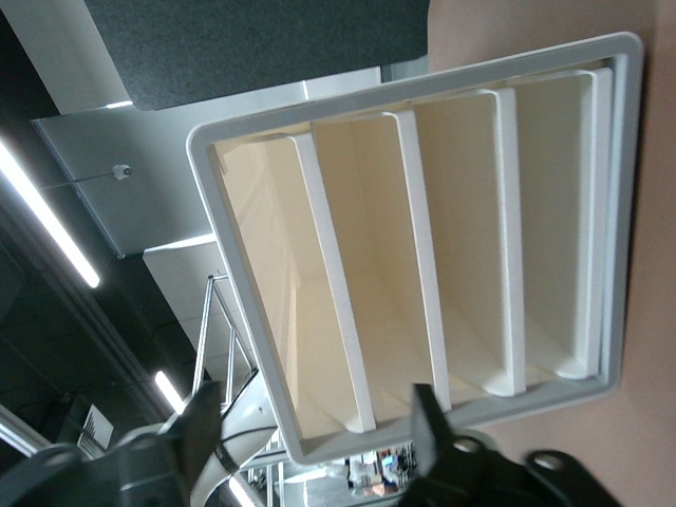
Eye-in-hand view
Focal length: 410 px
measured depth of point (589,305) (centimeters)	33.0
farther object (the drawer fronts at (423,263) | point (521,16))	point (521,16)
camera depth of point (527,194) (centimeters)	33.5
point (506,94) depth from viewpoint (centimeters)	26.2
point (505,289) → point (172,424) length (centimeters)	27.9
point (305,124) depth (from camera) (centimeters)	25.4
